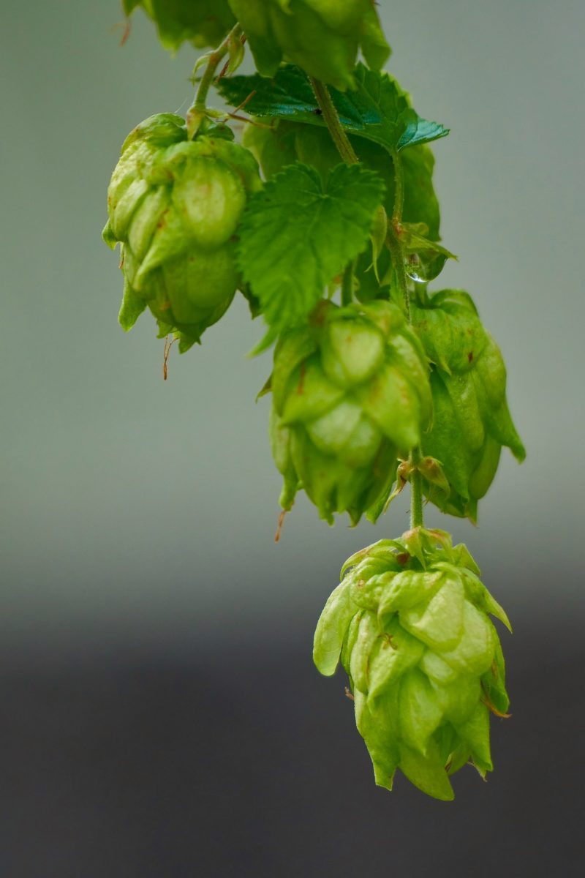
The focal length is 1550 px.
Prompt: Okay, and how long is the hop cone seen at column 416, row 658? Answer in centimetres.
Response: Probably 4 centimetres.

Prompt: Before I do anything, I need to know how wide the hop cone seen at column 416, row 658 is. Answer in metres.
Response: Around 0.03 metres across.

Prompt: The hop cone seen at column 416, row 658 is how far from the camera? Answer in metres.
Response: It's about 0.24 metres away.

